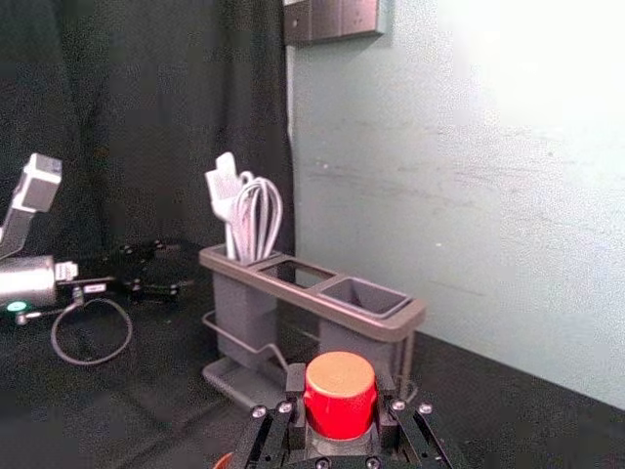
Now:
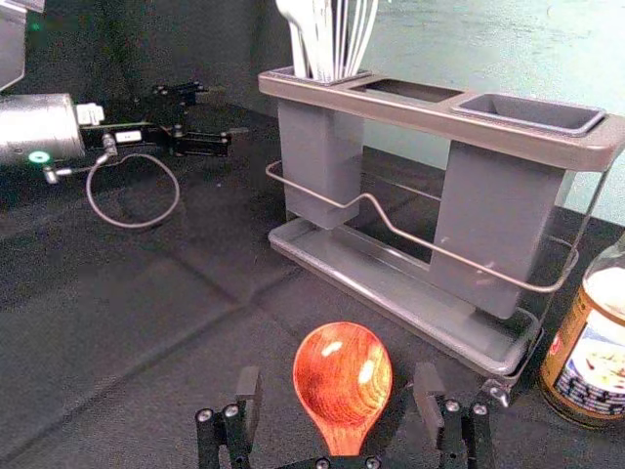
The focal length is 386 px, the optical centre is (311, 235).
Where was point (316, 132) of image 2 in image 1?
[239, 295]
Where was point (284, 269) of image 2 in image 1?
[214, 400]
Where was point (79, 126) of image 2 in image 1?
[56, 282]
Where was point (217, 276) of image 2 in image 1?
[155, 408]
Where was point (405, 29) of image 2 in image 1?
[337, 189]
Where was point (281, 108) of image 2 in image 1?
[215, 275]
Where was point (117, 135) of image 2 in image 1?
[85, 287]
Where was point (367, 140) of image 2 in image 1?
hidden
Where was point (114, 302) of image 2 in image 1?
[60, 434]
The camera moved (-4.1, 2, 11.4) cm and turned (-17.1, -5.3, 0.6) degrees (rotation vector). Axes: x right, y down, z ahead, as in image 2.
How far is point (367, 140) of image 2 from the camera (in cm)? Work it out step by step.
Match in image 1: hidden, so can't triangulate
Depth by eye ≈ 96.3 cm
